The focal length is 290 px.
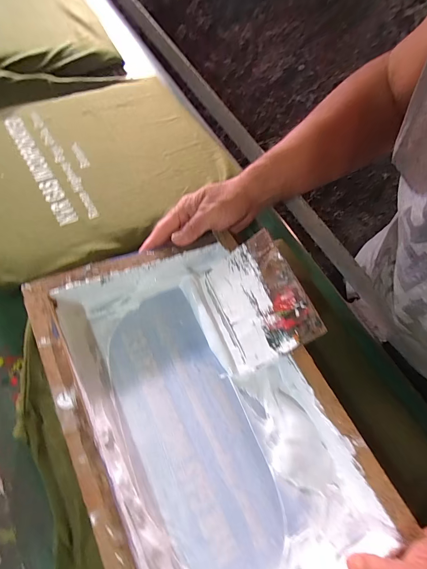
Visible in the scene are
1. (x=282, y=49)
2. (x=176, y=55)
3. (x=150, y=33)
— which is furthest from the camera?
(x=282, y=49)

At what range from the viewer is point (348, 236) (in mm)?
1071

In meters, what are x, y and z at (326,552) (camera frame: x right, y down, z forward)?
(0.116, 0.279, 0.270)

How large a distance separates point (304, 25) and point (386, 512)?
119.1 centimetres

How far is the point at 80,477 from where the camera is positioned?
23.9 centimetres

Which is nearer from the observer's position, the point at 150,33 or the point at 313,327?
the point at 313,327

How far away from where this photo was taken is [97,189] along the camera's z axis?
0.472 m

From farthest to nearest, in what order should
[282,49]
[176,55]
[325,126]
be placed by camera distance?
[282,49] > [176,55] > [325,126]

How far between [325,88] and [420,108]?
0.843 meters

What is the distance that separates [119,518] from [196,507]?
84 millimetres

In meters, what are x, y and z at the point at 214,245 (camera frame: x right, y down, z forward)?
(0.000, -0.047, 0.415)

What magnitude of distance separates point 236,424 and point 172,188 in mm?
373

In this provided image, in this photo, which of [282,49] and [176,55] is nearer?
[176,55]

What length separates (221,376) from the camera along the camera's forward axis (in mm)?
350

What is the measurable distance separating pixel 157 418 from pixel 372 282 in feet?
1.250

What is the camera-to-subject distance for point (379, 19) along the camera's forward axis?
797 millimetres

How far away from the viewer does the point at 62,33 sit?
739mm

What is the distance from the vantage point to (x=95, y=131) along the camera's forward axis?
56.0cm

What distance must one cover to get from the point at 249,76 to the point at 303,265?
39.89 inches

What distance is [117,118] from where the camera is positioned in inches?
22.93

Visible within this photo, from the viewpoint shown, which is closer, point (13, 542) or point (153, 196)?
point (13, 542)

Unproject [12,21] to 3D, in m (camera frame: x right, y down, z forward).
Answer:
(-0.435, -0.548, 0.699)

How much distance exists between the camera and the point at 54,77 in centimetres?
62.0
